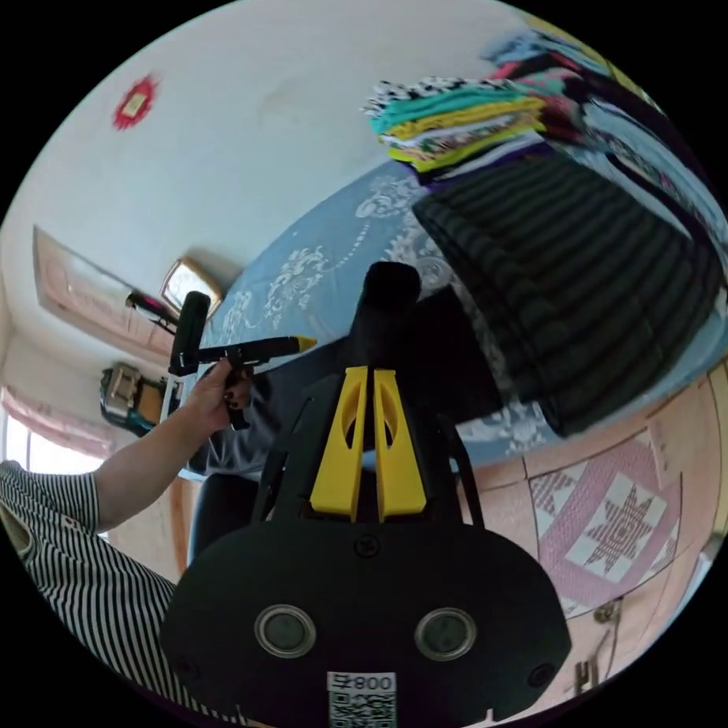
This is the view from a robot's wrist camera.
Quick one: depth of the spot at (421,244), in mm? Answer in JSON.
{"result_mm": 543}

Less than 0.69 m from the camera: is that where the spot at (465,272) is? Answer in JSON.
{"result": true}

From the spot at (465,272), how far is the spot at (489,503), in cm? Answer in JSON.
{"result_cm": 113.7}

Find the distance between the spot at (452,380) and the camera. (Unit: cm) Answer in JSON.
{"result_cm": 35.8}

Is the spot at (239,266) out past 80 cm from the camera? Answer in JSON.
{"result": true}

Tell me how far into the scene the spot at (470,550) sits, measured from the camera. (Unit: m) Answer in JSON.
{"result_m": 0.040}

